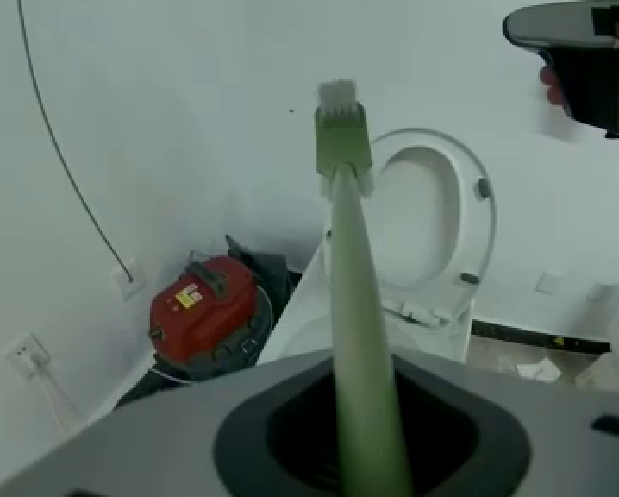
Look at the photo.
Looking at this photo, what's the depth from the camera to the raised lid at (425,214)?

The raised lid at (425,214) appears at a camera distance of 51.3 centimetres.

